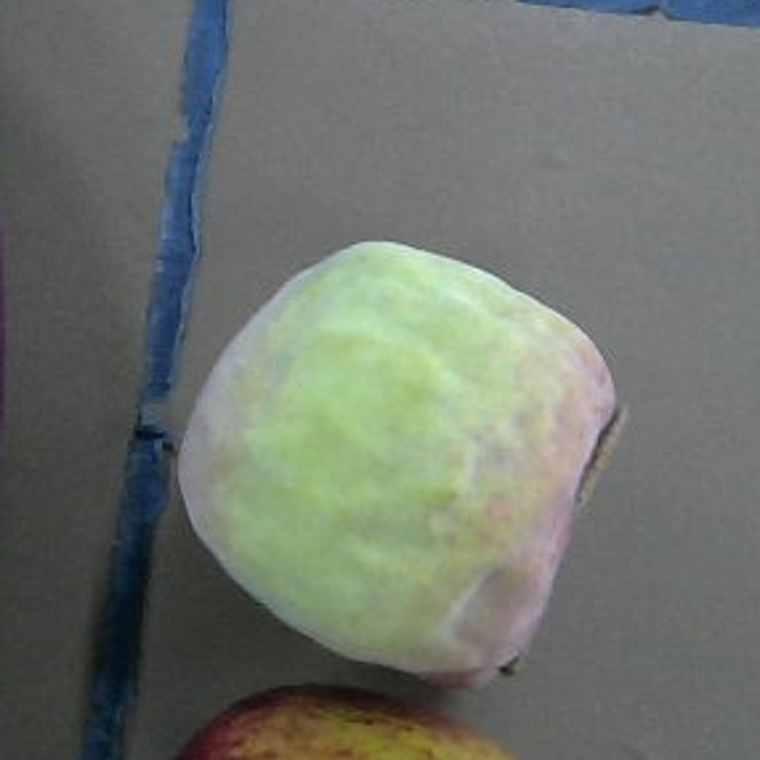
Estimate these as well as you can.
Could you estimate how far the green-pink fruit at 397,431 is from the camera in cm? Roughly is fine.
19 cm
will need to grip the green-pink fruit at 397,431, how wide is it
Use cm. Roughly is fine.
6 cm
